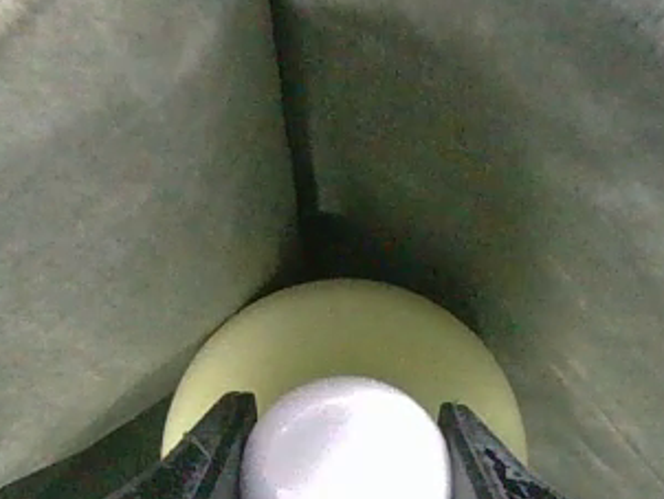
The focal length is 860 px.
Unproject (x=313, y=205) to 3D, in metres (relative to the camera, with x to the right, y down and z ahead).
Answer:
(-0.004, -0.010, 0.195)

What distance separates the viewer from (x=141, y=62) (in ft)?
0.28

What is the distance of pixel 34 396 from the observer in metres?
0.12

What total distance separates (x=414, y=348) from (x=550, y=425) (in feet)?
0.27

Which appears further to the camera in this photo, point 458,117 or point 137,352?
point 137,352

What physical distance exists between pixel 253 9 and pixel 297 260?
4.08 inches

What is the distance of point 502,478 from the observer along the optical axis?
0.354 feet

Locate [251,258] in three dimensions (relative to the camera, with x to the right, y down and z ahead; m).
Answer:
(-0.015, 0.002, 0.165)

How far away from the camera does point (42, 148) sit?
0.267 feet

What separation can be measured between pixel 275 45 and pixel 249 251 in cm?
4.3

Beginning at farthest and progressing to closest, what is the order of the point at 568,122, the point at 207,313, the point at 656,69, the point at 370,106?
the point at 207,313 > the point at 370,106 > the point at 568,122 > the point at 656,69

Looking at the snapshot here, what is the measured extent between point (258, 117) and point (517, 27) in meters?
0.05

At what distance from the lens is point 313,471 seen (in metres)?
0.12

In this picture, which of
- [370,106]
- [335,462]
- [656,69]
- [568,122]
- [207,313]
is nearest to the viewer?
[656,69]

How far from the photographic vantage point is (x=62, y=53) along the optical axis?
0.246 feet

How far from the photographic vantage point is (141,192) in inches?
4.17

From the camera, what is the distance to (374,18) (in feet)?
0.37

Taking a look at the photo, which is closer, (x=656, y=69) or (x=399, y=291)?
(x=656, y=69)

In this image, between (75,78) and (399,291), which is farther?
(399,291)

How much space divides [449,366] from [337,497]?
59 mm

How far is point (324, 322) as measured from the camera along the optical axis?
0.17m

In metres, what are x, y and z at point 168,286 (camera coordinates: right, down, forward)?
(-0.025, 0.006, 0.135)

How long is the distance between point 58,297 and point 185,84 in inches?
1.21
